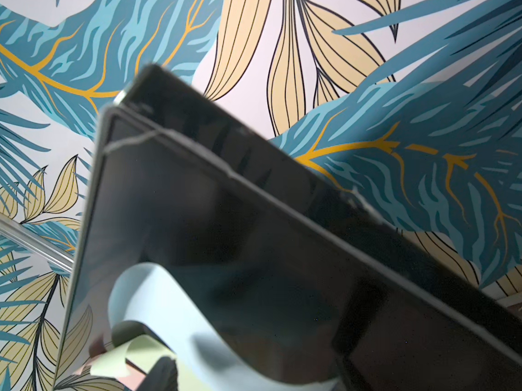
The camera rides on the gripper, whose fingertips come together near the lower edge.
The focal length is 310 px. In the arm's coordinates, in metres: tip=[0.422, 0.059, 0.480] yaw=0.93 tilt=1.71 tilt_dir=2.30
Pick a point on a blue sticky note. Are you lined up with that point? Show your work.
Blue sticky note: at (161, 301)
Going straight down, the gripper lands at: (253, 371)
Offset right in the picture ≈ -0.003 m
Offset up in the picture ≈ 0.008 m
Picture right, in the arm's axes = (cos(yaw), sin(yaw)) = (cos(0.93), sin(0.93)) = (0.598, 0.802)
Picture up, in the arm's axes = (-sin(yaw), cos(yaw)) = (-0.802, 0.598)
Move = offset right * picture right + offset up * picture up = -0.003 * (0.598, 0.802) + 0.008 * (-0.802, 0.598) = (-0.008, 0.002) m
Target = tip + move = (0.422, 0.059) + (-0.008, 0.002) = (0.414, 0.061) m
Length of the move = sqrt((-0.008)^2 + 0.002^2) = 0.008 m
Lined up (within 0.02 m)? 0.008 < 0.02, so yes
